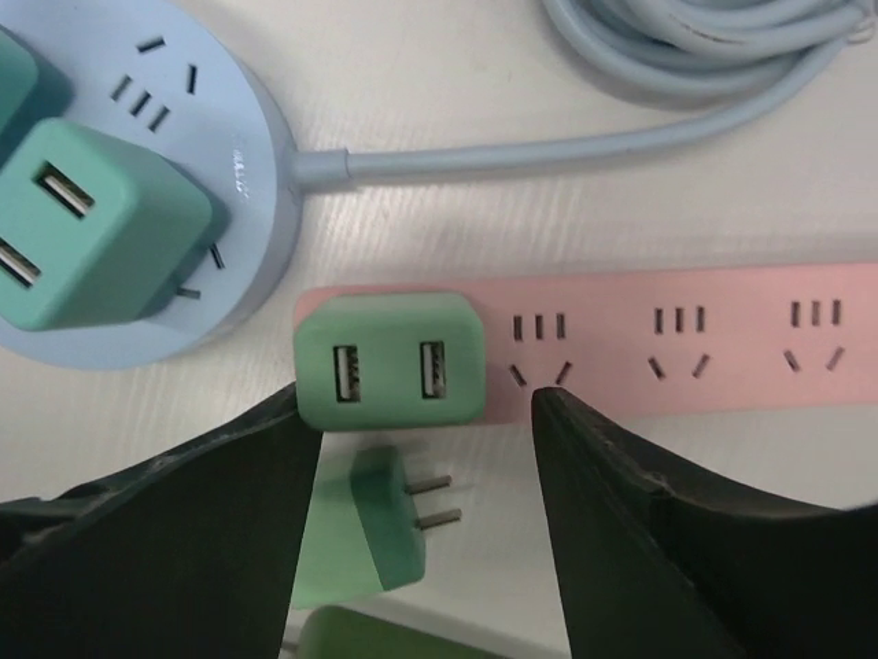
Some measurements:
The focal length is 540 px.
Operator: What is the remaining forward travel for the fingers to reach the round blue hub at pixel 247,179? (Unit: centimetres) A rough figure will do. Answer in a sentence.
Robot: In the pointing direction, the distance still to close between the jaws and the round blue hub at pixel 247,179 is 4 cm.
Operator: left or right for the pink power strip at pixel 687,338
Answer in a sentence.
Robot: Relative to the end effector, the pink power strip at pixel 687,338 falls on the right.
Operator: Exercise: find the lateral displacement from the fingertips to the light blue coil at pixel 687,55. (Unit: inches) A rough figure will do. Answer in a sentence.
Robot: The left-right offset of the light blue coil at pixel 687,55 with respect to the end effector is 3 in to the right.
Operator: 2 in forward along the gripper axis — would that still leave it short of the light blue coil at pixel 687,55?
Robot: Yes
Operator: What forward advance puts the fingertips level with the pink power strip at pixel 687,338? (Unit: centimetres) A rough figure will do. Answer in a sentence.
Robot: Measured along the approach axis, the fingertips are short of the pink power strip at pixel 687,338 by 2 cm.
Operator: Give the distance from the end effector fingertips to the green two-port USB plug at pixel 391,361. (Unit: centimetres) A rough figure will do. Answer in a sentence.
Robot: From the end effector fingertips to the green two-port USB plug at pixel 391,361 it is 4 cm.
